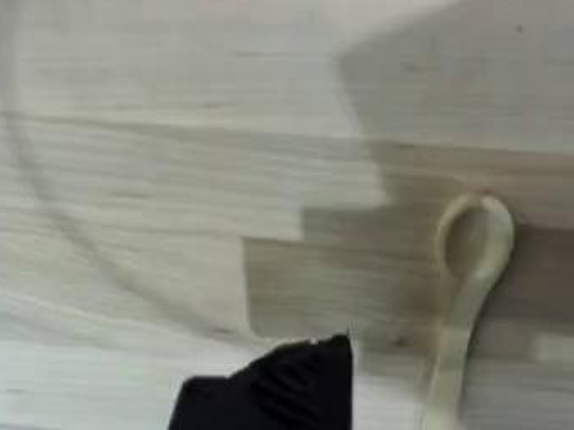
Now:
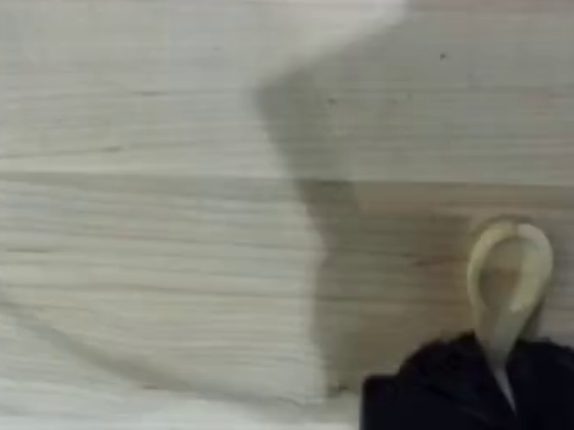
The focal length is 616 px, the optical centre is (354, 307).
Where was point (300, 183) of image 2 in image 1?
[376, 144]
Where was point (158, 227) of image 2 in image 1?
[244, 180]
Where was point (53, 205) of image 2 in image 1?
[154, 154]
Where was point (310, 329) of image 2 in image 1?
[375, 283]
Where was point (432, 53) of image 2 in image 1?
[510, 26]
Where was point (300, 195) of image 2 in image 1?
[375, 156]
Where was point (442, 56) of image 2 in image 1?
[519, 30]
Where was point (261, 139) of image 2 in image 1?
[345, 101]
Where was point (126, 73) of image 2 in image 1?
[229, 35]
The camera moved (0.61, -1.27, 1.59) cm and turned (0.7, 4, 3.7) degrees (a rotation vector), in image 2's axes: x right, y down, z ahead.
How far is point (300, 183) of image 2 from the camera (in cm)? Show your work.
Match in image 1: (376, 144)
Lens distortion: small
Without the rotation = (376, 144) rotated by (-0.7, -4, -3.7) degrees = (323, 152)
Shift in y = 152 - 183 = -31 px
Pixels from centre = 152 - 307 = -155 px
Depth = (focal length × move down - pixels from centre × move ahead) / shift = (616 × (-1.27) - (-155) × 1.59) / (-31) = (-782.32 - (-246.45)) / (-31) = -535.87 / (-31) = 17.3 cm
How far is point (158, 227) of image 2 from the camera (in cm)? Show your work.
Match in image 1: (244, 180)
Lens distortion: small
Without the rotation = (244, 180) rotated by (-0.7, -4, -3.7) degrees = (191, 195)
Shift in x = 191 - 158 = 33 px
Pixels from centre = 191 - 354 = -163 px
Depth = (focal length × move right - pixels from centre × move ahead) / shift = (616 × 0.61 - (-163) × 1.59) / 33 = (375.76 - (-259.17)) / 33 = 634.93 / 33 = 19.2 cm
